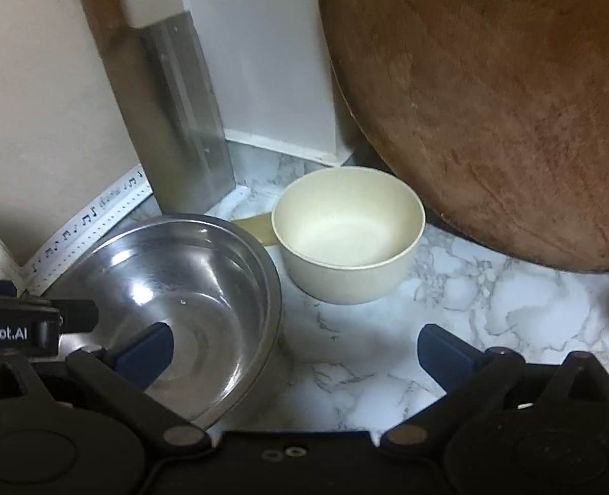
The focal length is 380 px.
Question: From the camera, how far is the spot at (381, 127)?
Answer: 27.8 centimetres

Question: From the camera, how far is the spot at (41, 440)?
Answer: 4.6 centimetres

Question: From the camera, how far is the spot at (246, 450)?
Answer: 5.5 centimetres

